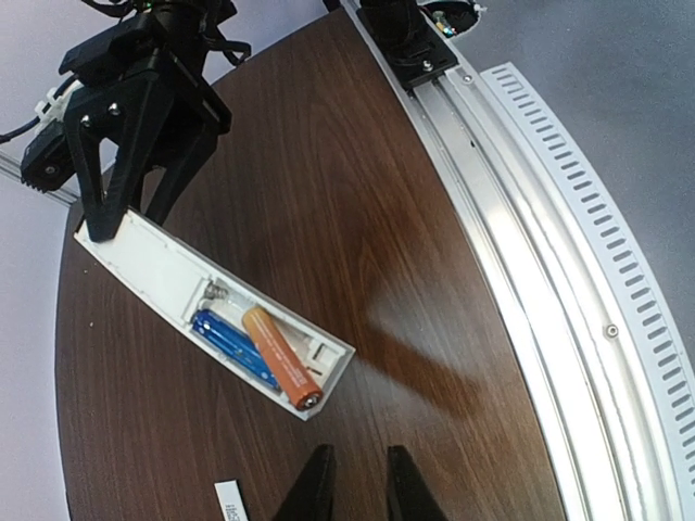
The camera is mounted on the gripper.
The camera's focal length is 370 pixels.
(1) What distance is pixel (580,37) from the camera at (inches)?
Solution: Around 11.7 in
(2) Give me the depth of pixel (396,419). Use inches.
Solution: Around 10.6 in
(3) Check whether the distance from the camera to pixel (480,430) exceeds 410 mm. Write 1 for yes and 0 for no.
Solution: 0
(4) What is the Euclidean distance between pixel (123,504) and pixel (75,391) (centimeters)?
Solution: Around 20.9 cm
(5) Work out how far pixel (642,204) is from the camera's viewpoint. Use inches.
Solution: Around 9.3 in
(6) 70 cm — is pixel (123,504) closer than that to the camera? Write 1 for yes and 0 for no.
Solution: 1
